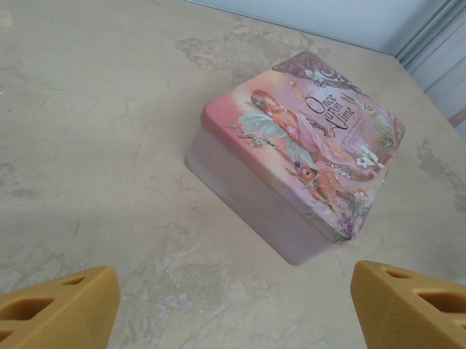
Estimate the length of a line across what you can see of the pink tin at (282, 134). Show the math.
Actual span ≈ 17.4 cm
Edge pixels: (234, 89), (367, 213)
Span in pixels = √((367 − 234)² + (213 − 89)²) = 182 px
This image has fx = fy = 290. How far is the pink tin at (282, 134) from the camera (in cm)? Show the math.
Distance from the camera = focal length × actual span ÷ span in pixels = 290 × 17.4 ÷ 182 = 27.7 cm
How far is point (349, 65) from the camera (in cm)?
65.2
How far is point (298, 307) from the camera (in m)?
0.278
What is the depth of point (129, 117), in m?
0.330
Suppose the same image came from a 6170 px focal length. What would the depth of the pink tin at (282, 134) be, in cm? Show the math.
Distance from the camera = focal length × actual span ÷ span in pixels = 6170 × 17.4 ÷ 182 = 589.9 cm
